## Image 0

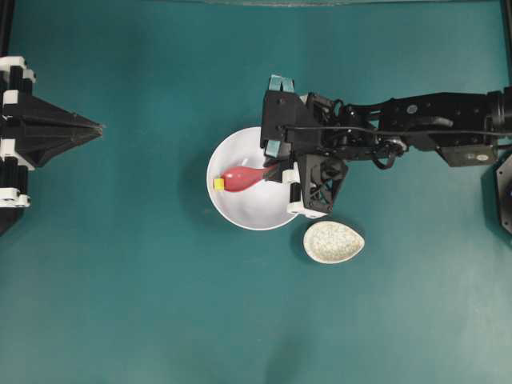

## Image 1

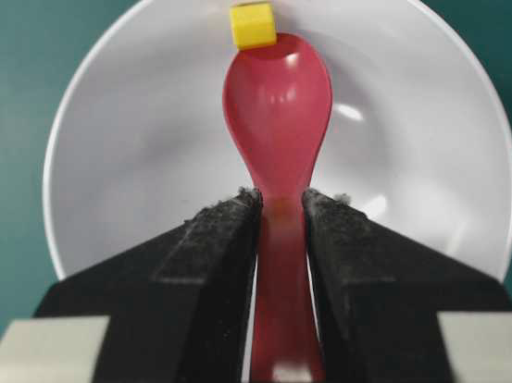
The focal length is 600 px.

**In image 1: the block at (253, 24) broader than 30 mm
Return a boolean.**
false

